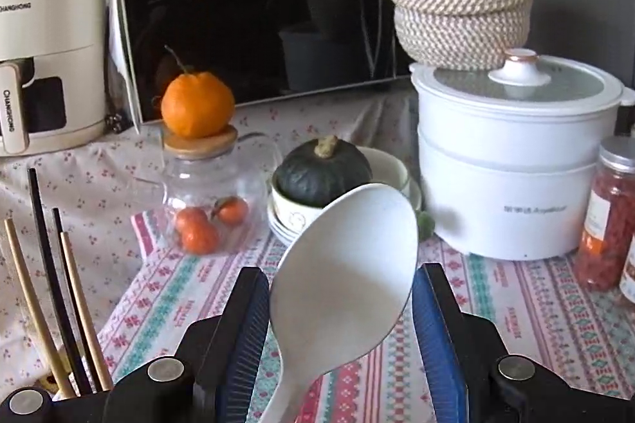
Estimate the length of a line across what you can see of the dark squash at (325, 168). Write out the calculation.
Real size ≈ 9.5 cm
Edge pixels: (281, 193), (358, 150)
Apparent size = √((358 − 281)² + (193 − 150)²) = 88 px
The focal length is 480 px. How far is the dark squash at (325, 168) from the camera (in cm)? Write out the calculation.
Distance from the camera = focal length × real size / apparent size = 480 × 9.5 / 88 = 51.8 cm
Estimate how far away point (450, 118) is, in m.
0.451
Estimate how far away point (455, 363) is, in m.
0.080
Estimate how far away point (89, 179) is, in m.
0.622
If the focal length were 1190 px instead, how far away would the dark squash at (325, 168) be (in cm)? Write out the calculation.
Distance from the camera = focal length × real size / apparent size = 1190 × 9.5 / 88 = 128.5 cm
